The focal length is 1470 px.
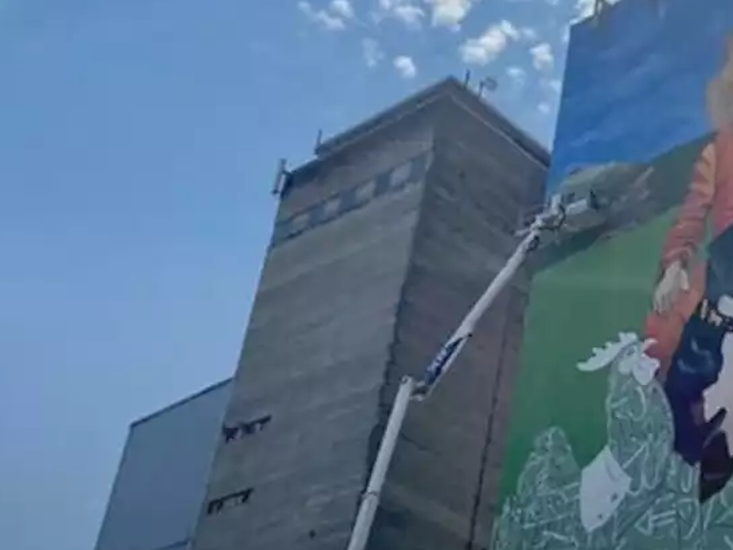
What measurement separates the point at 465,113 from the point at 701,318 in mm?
12780

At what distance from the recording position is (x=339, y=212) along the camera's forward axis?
42068 mm

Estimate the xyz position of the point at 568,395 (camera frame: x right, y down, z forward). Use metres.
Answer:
(4.49, 2.68, 32.55)

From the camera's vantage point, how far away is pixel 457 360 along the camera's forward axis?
3791 centimetres

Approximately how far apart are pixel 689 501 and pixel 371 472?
901 centimetres

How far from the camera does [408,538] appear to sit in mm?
35367

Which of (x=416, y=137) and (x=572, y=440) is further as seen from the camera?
(x=416, y=137)

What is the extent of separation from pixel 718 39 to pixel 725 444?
10458 mm

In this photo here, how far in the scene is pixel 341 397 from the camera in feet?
123

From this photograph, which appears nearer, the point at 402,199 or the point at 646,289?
the point at 646,289

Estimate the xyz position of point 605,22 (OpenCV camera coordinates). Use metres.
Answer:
(6.21, -6.62, 38.04)

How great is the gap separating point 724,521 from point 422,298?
41.1 feet

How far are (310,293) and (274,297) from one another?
68.5 inches

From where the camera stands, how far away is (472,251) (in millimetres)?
39620

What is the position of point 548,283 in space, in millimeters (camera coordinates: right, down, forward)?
(4357, 209, 35109)

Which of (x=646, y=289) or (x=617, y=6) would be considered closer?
(x=646, y=289)

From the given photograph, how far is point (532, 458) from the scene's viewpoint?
3270cm

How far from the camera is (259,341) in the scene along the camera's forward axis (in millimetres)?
42100

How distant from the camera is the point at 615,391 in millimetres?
31461

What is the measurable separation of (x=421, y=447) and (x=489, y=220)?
24.1ft

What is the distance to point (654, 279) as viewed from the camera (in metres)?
32.0
